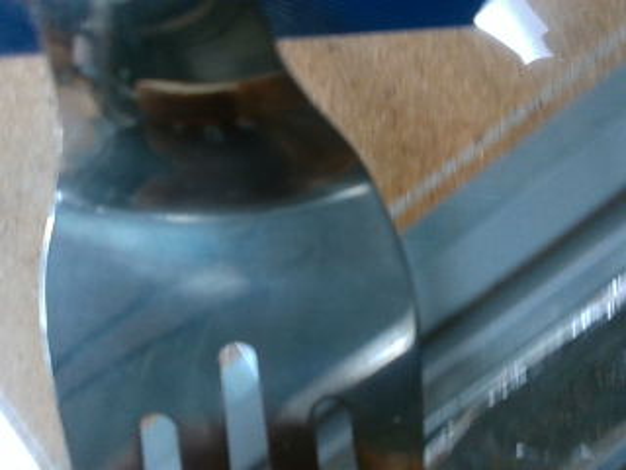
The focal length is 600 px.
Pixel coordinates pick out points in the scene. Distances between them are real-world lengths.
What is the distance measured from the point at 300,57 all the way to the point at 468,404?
127 millimetres

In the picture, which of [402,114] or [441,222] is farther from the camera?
[402,114]

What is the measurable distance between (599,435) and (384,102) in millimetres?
121

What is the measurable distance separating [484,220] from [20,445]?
7.47 inches

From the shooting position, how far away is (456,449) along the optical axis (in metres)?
0.14

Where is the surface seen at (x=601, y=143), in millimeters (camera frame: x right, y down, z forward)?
(66, -21, 142)

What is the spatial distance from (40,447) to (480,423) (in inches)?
6.70

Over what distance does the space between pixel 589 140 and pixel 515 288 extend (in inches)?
1.55

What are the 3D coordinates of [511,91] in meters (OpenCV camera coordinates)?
(0.065, -0.049, 0.207)

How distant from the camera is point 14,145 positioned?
20.7cm

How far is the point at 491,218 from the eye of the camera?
145 millimetres

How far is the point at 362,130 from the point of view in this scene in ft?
0.68

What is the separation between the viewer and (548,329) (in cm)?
13.1

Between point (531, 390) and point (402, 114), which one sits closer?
point (531, 390)

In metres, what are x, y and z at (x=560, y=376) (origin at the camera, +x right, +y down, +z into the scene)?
(0.056, 0.034, 0.140)

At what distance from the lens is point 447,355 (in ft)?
0.45

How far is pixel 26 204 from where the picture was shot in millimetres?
210

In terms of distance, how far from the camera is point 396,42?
0.20 metres

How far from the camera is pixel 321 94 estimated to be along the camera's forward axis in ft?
0.68

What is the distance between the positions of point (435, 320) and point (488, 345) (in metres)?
0.01

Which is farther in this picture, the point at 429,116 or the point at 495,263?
the point at 429,116
